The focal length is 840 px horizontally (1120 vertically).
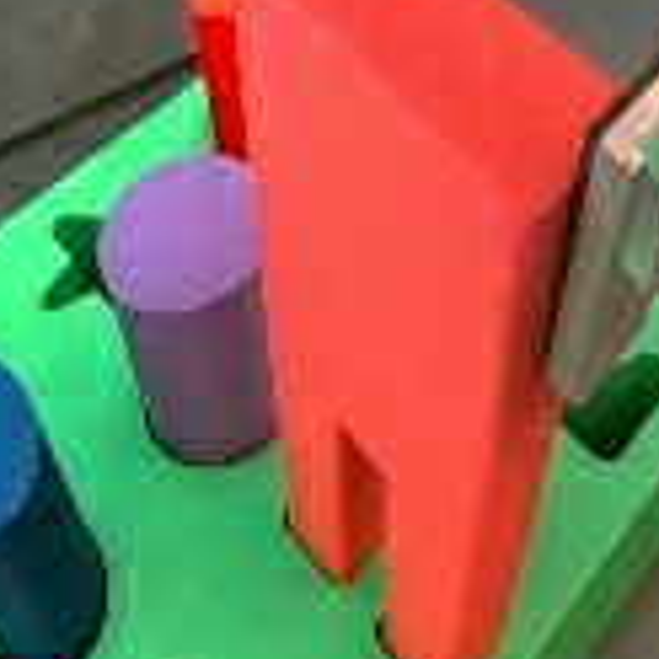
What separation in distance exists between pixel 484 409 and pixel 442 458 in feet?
0.07

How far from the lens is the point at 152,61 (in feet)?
1.47

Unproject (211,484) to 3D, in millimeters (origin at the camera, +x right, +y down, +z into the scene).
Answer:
(-35, 36, 257)

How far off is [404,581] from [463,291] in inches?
3.32

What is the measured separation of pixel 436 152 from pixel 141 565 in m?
0.16

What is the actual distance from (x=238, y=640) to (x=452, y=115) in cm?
14.8

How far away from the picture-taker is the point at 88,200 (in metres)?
0.33

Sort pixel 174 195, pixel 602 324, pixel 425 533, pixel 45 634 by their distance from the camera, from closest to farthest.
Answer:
pixel 602 324, pixel 425 533, pixel 45 634, pixel 174 195

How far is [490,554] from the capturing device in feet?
0.56

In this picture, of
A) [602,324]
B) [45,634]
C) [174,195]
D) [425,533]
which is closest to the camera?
[602,324]

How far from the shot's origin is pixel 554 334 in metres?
0.13

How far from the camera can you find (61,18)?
1.434ft

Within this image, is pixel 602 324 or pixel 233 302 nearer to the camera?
pixel 602 324

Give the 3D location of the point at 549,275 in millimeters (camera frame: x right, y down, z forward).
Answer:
(31, -6, 118)

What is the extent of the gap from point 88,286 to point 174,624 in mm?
143

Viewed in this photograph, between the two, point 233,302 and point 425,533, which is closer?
point 425,533

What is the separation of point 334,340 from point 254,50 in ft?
0.15

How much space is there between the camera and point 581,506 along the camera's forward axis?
0.785ft

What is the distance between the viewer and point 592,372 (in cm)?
12.7

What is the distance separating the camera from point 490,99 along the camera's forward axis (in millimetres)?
118

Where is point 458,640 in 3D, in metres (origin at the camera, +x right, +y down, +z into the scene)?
(0.029, 0.053, 0.188)

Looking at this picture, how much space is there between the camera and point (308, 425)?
0.20 m

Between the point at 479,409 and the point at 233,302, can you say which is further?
the point at 233,302
